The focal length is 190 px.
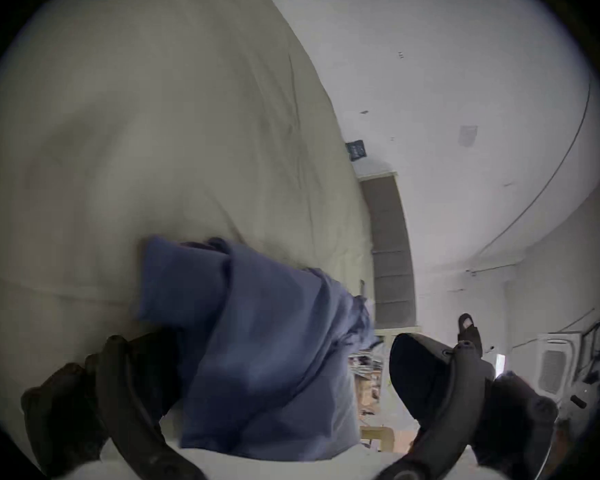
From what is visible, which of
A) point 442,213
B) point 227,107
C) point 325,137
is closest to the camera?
point 227,107

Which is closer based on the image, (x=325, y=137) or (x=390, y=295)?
(x=325, y=137)

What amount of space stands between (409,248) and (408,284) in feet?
0.792

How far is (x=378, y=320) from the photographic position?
1057mm

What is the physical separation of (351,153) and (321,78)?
62.4cm

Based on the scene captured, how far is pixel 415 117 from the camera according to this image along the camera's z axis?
95.5cm

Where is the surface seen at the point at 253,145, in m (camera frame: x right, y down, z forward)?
(-0.048, -0.098, 0.182)

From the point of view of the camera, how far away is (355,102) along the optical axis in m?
0.937

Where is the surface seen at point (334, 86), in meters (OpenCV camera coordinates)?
(0.199, -0.845, 0.847)

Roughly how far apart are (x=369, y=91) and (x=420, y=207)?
150.9cm

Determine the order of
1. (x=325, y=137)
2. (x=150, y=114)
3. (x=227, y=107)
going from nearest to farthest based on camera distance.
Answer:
(x=150, y=114)
(x=227, y=107)
(x=325, y=137)

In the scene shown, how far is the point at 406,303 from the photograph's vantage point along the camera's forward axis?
41.01 inches

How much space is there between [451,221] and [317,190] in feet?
8.751

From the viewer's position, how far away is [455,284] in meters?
3.772

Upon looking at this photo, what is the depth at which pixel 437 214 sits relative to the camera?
6.591 ft

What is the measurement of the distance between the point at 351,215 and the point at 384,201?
73.6 centimetres

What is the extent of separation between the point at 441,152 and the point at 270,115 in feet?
5.208

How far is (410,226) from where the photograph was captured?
7.685ft

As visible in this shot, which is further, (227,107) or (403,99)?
(403,99)

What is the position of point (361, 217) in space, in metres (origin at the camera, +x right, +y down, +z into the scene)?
(0.344, -0.128, 1.056)

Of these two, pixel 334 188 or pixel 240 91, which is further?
pixel 334 188

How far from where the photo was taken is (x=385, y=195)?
4.453ft

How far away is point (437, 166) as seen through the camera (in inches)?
52.17
